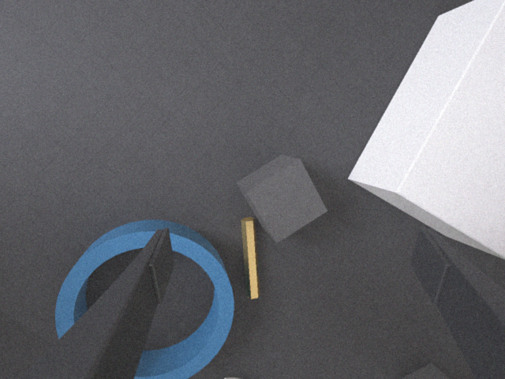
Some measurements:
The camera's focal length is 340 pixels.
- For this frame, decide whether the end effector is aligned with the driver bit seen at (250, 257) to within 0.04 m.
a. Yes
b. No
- b
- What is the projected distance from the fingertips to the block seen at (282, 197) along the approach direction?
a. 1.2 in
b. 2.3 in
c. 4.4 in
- b
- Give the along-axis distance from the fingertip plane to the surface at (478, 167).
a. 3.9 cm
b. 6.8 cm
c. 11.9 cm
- b
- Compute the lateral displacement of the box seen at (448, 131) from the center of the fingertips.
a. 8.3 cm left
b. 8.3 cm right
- b
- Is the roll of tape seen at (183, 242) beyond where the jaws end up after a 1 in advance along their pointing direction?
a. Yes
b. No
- a
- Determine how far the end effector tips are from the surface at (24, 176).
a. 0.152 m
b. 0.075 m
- a
